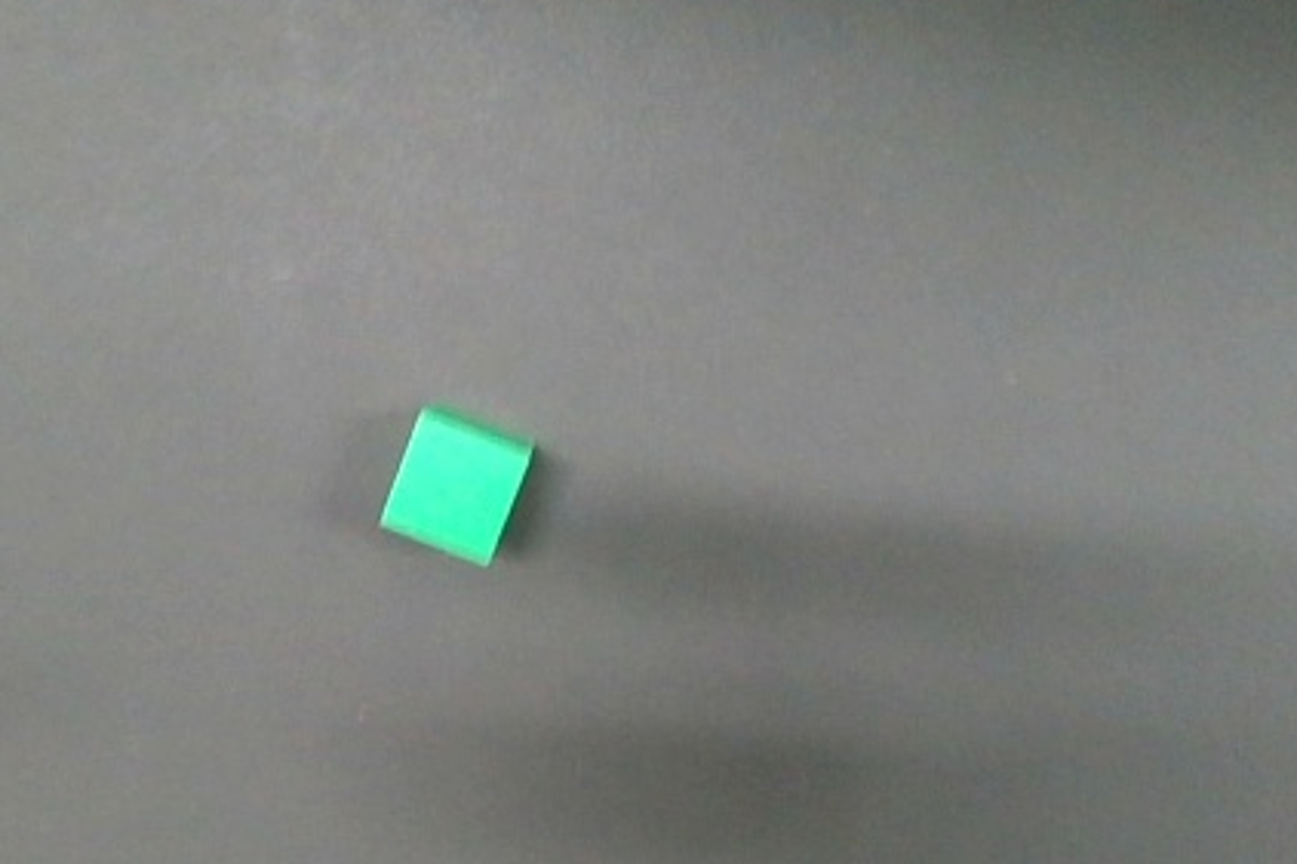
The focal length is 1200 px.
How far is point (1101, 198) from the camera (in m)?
0.363
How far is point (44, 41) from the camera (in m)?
0.360
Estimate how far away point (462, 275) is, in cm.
37.3
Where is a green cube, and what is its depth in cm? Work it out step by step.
Position in the image: (462, 468)
Opposite edges: (433, 544), (480, 424)
Size in pixels = √((480 − 433)² + (544 − 424)²) = 129 px
True size ≈ 3.9 cm
Distance from the camera = focal length × true size ÷ size in pixels = 1200 × 3.9 ÷ 129 = 36.3 cm
